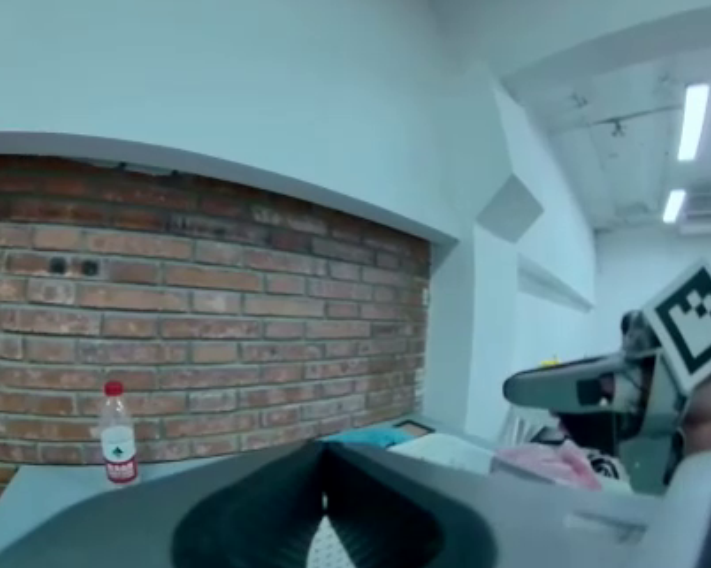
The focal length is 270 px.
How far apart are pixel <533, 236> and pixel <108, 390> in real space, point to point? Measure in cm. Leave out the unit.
197.7
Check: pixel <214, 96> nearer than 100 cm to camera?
yes
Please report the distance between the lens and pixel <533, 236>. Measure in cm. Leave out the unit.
151.0
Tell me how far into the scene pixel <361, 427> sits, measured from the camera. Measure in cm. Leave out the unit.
80.6
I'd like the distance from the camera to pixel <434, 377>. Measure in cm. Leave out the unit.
98.7
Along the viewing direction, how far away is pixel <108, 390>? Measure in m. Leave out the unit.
0.320
